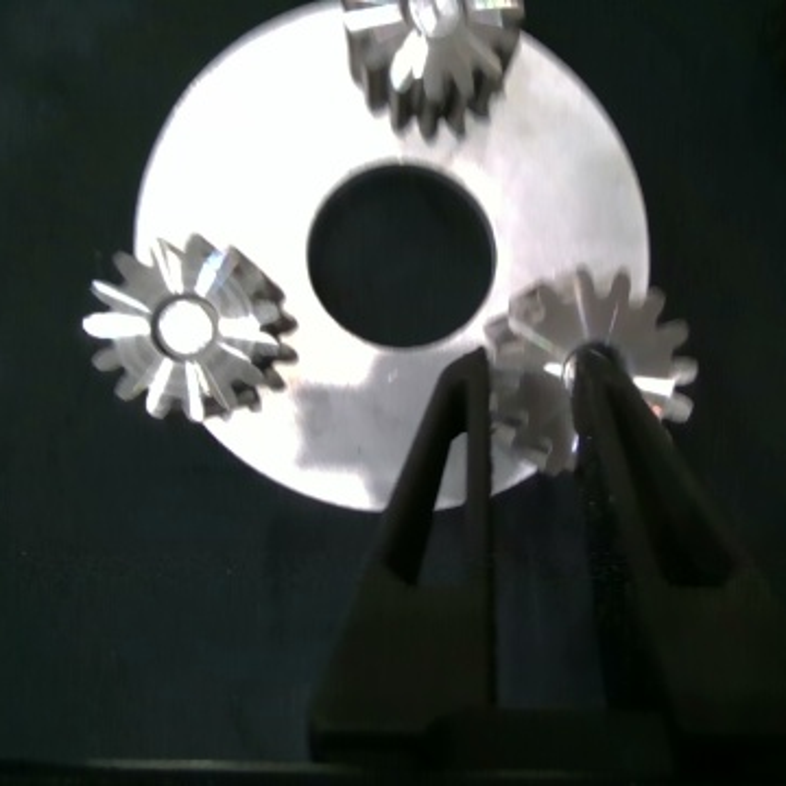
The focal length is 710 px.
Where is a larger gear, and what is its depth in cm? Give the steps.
Location: (433, 46)
Edge pixels: (352, 67), (507, 67)
Size in pixels = 507 − 352 = 155 px
Physical size ≈ 3.9 cm
Distance from the camera = focal length × physical size / size in pixels = 710 × 3.9 / 155 = 17.9 cm
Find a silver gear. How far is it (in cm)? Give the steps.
Location: (195, 324)
Edge pixels: (102, 350), (281, 308)
Size in pixels = √((281 − 102)² + (350 − 308)²) = 184 px
Physical size ≈ 3.9 cm
Distance from the camera = focal length × physical size / size in pixels = 710 × 3.9 / 184 = 15.0 cm
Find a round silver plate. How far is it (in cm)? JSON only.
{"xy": [274, 134], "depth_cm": 18.5}
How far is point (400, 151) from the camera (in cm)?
19.0
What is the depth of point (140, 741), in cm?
18.9
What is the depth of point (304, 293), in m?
0.186
